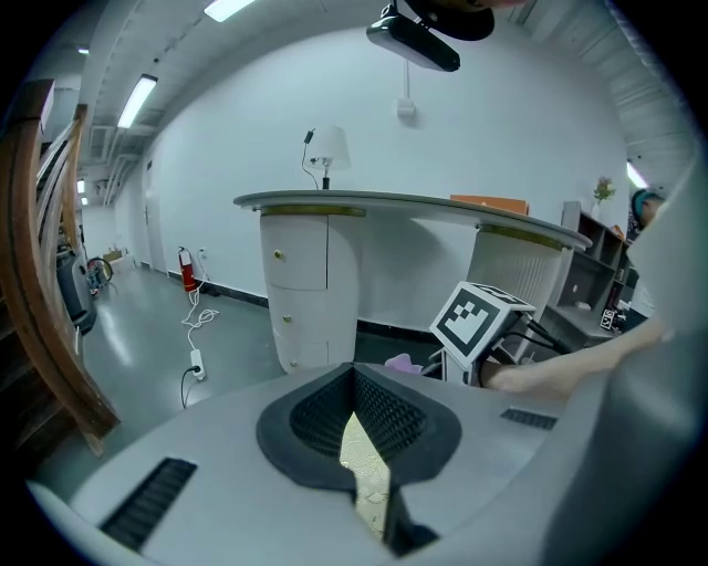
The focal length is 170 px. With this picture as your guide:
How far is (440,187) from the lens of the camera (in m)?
0.669

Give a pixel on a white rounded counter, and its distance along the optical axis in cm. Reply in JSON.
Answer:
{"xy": [311, 287], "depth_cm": 49.5}

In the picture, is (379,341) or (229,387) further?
(379,341)

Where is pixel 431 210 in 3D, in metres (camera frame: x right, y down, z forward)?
(0.170, -0.152, 0.317)

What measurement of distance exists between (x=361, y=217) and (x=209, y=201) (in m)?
1.366

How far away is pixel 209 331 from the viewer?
2.873ft

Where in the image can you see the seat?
(366, 469)

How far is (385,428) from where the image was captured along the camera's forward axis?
0.219ft

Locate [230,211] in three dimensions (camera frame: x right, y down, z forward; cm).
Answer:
(-88.0, -51.7, 101.2)

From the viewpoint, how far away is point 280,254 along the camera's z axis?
448 mm

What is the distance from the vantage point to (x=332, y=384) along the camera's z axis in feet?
0.258

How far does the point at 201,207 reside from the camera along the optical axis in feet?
3.551

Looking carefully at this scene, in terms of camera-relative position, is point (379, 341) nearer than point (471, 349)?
No

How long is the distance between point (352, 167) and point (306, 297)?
2.230ft

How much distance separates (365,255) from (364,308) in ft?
1.048

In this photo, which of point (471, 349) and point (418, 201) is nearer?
point (471, 349)

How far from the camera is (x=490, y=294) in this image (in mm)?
123

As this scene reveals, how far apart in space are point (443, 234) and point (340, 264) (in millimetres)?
566

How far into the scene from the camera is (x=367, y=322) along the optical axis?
3.302ft
